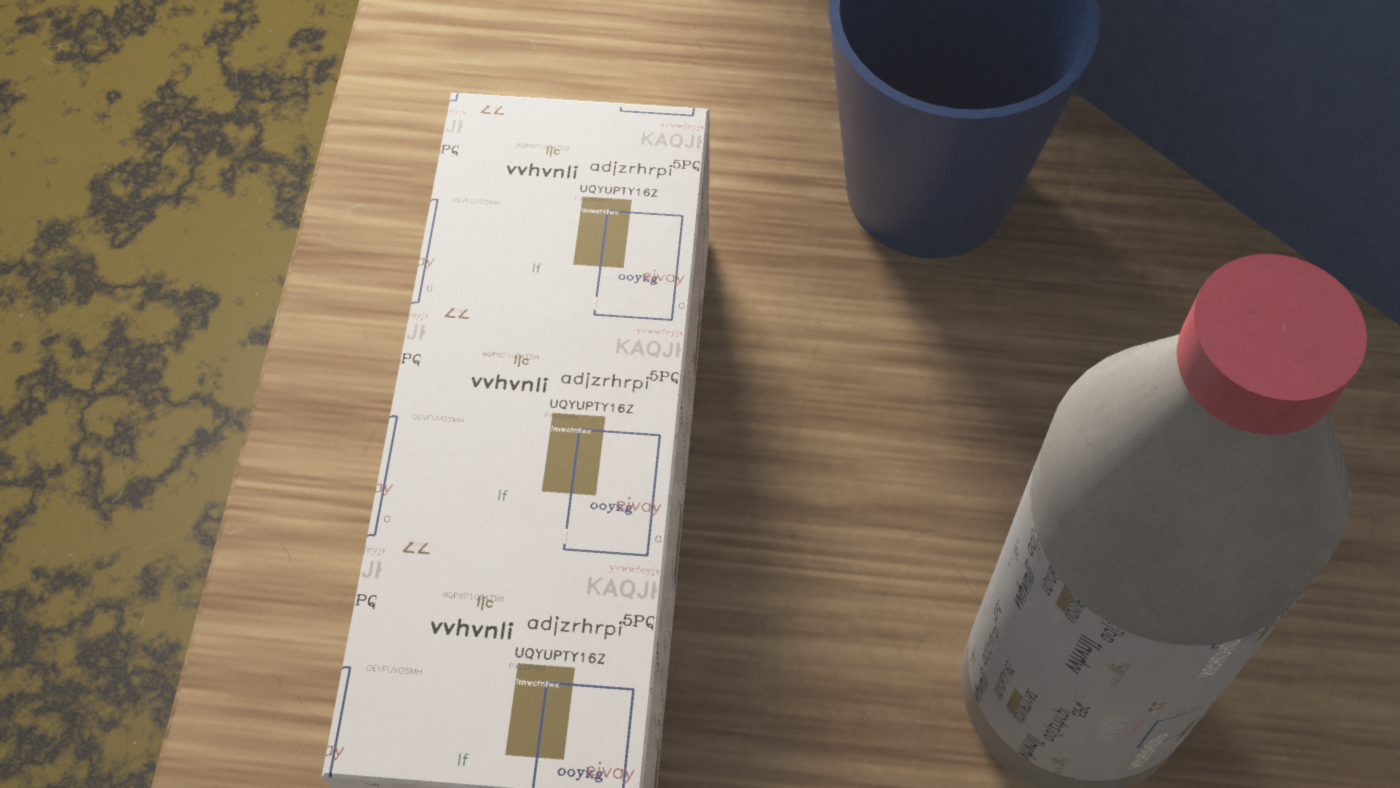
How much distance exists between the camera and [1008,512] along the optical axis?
495mm

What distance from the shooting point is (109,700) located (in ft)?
3.60

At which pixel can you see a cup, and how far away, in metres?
(940, 153), 0.476 metres

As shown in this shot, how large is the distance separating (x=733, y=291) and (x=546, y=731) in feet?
0.59

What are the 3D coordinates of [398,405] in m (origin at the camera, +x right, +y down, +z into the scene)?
(-0.077, 0.003, 0.438)

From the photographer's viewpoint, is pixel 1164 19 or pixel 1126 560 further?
pixel 1164 19

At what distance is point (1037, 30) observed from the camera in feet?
1.66

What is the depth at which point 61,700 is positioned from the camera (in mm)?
1096

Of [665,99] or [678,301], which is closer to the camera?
[678,301]

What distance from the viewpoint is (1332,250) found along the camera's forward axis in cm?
52.5

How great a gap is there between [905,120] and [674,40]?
0.14 metres

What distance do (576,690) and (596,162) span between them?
152mm

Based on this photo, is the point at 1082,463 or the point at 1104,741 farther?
the point at 1104,741

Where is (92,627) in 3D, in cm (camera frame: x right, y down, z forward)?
(-39.6, 15.2, 111.9)

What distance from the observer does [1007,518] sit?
0.49 metres

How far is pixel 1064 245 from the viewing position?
53.9cm

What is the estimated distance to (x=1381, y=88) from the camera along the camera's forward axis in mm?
469

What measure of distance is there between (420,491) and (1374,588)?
0.27 metres
